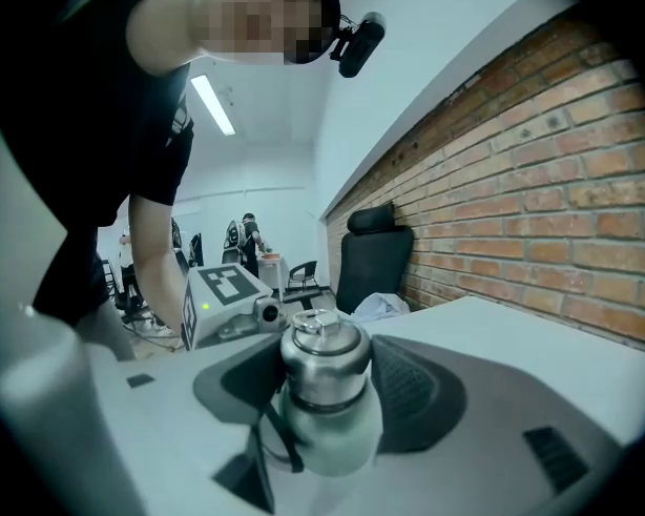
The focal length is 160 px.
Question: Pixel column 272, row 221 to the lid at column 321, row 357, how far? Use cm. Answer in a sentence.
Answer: That's roughly 320 cm.

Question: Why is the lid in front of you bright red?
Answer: The lid isn't red; it is a silver, metallic colour.

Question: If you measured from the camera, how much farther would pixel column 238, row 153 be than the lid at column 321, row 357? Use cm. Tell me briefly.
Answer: Around 269 cm, I think.

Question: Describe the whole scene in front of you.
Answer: A pale green bottle with a metallic top sits between my dark gripper fingers, above a white table. A person in dark clothes leans in on the left, near a white block with a black-and-white marker on it. Behind them are a black high-backed chair, a brick wall on the right and more people and furniture further back in the room.

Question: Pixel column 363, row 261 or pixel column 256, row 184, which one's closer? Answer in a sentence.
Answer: Pixel column 363, row 261 is closest.

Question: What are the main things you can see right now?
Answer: Bottle, gripper fingers, white table, marker cube, chairs, people, brick wall

